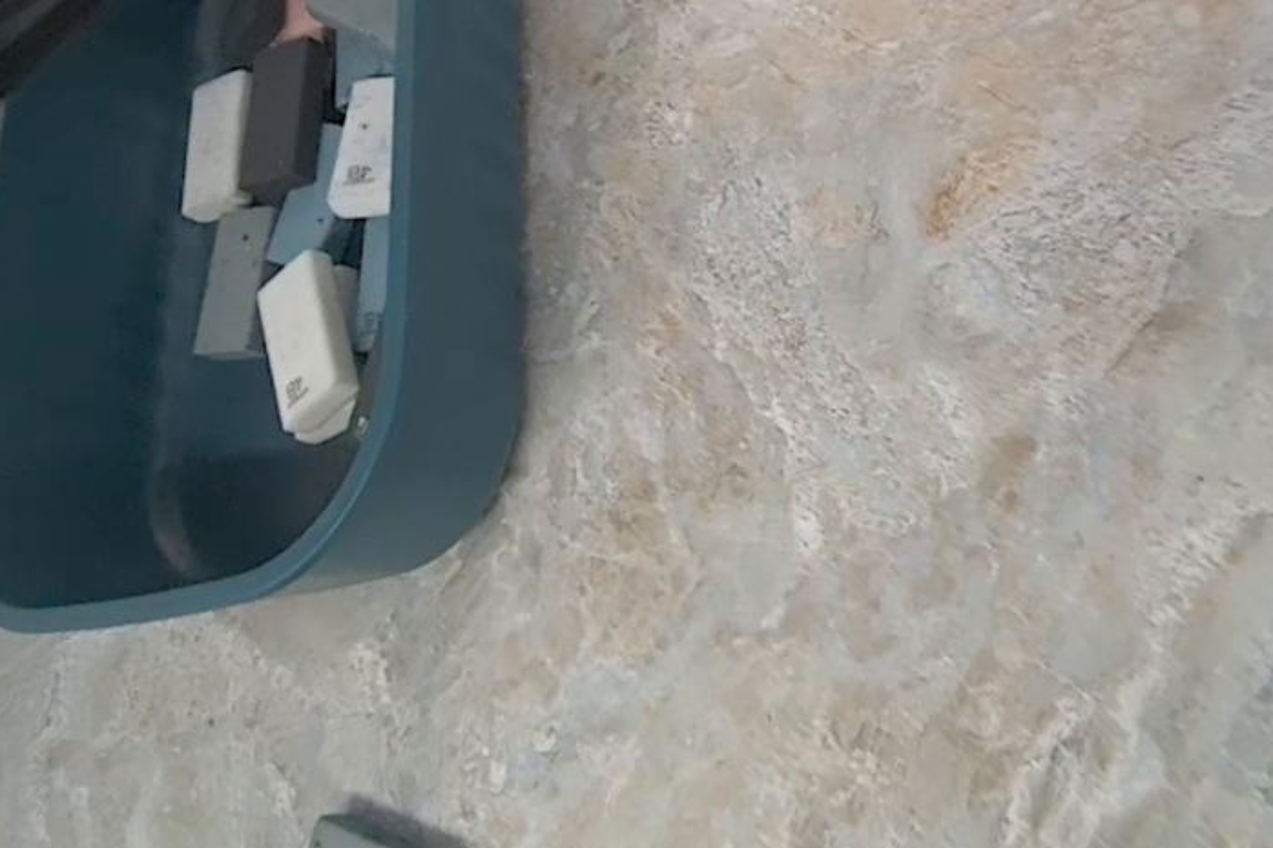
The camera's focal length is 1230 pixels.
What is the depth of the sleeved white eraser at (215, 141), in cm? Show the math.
Actual size ~ 4.8 cm
Edges: (213, 222), (218, 78)
Size in pixels = sqrt((218 - 213)**2 + (222 - 78)**2) = 144 px
Distance from the camera = focal length * actual size / size in pixels = 1230 * 4.8 / 144 = 41.0 cm
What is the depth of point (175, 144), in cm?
42.4
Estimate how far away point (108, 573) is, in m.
0.36
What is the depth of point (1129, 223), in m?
0.28
